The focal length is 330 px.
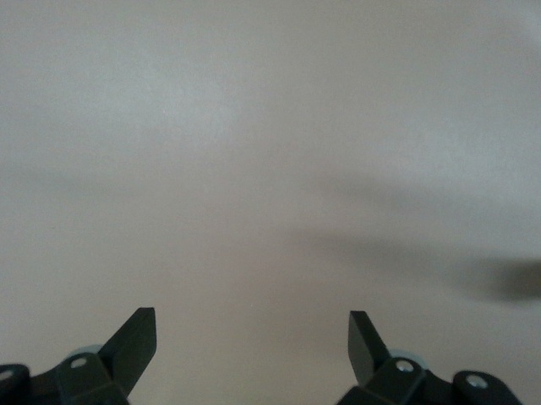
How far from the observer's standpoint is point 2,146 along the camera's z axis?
0.516m

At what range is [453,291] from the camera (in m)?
0.564

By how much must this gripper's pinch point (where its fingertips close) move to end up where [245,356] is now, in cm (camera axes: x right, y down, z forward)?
(-3.9, 21.0, 42.4)

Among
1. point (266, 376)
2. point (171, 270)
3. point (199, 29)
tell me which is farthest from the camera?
point (266, 376)

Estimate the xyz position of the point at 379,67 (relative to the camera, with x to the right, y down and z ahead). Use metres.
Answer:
(0.161, -0.210, 0.494)

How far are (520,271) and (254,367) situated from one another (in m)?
0.493

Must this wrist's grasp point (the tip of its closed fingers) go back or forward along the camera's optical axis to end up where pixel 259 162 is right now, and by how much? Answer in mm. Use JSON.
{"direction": "forward", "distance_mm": 357}

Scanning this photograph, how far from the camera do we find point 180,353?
1.926ft

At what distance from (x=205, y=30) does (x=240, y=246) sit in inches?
13.33

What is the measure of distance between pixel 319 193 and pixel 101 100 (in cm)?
37.0

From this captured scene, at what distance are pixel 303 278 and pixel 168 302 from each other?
238 millimetres

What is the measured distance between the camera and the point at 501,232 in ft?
1.784

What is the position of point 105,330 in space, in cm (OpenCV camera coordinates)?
(-29.8, 22.1, 57.8)

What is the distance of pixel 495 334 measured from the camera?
0.580 metres

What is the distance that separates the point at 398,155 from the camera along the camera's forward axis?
0.519m

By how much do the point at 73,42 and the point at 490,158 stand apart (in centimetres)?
67.0

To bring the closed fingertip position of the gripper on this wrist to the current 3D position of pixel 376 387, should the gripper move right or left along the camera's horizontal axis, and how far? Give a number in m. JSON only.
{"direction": "right", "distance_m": 0.040}

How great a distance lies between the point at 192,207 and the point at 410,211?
35.7cm

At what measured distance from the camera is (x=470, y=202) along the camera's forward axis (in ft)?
1.752

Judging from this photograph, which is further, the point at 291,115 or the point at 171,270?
the point at 171,270

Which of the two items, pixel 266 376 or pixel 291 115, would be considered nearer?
pixel 291 115

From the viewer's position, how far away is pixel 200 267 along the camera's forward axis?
0.556 m

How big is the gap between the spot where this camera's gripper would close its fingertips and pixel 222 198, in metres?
0.382

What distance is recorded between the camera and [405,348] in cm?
58.5

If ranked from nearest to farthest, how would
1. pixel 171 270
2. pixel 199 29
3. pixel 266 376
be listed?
pixel 199 29
pixel 171 270
pixel 266 376

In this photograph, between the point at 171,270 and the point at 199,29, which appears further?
the point at 171,270

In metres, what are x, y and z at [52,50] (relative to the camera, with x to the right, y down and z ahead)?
(-0.331, -0.235, 0.489)
